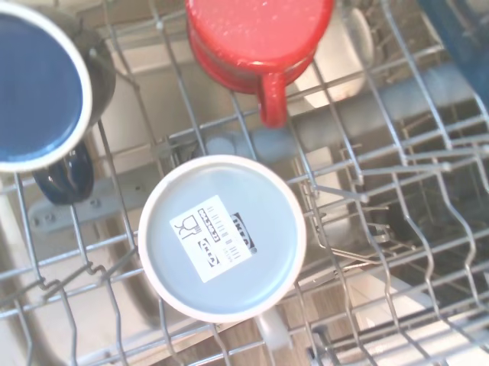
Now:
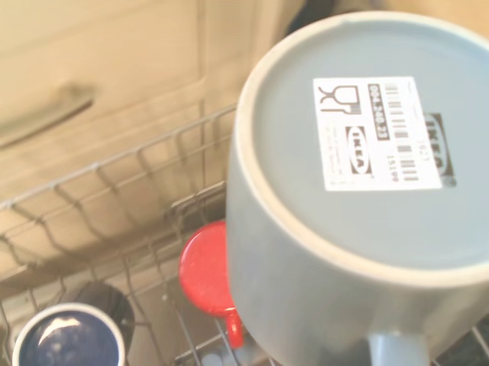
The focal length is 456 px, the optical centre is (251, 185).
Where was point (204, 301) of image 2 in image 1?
[238, 42]
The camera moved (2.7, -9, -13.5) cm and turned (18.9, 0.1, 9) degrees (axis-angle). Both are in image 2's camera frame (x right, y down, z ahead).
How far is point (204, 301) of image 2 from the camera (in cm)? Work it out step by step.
Same point in image 1: (238, 42)
Lens distortion: small
Without the rotation = (238, 42) rotated by (-18.9, -0.1, -9) degrees = (228, 200)
Disparity in y = 200 − 301 = -101 px
Pixels from centre = 200 − 185 = 15 px
Depth = (focal length × move down − pixels from centre × move ahead) ÷ disparity = (456 × (-9) − 15 × (-13.5)) ÷ (-101) = (-4104 − (-202.5)) ÷ (-101) = -3901.5 ÷ (-101) = 38.6 cm
